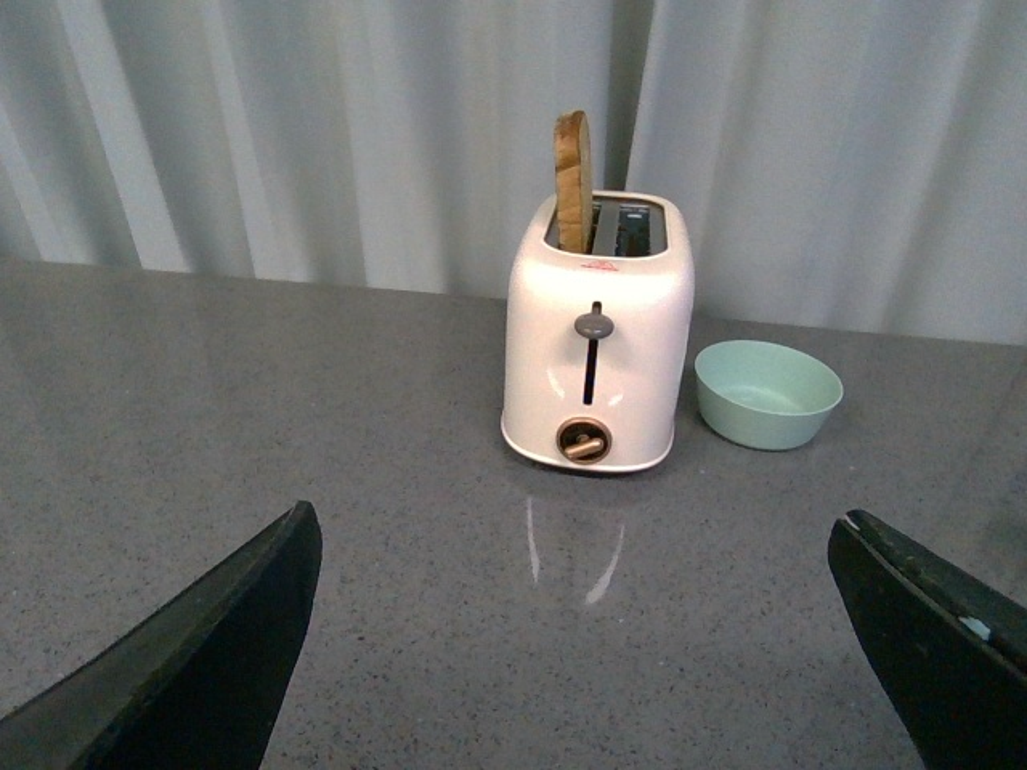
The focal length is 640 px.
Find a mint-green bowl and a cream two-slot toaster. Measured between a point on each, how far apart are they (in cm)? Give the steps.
Mint-green bowl: pixel (767, 393), depth: about 58.5 cm
Cream two-slot toaster: pixel (597, 320), depth: about 38.7 cm
Difference across the image: about 18.8 cm
Depth difference = 58.5 - 38.7 = 19.8 cm
Total distance = sqrt(difference across the image^2 + depth difference^2) = sqrt(18.8^2 + 19.8^2) = 27.3 cm
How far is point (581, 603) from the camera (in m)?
0.384
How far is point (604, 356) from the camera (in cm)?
41.6
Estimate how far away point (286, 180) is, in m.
0.735
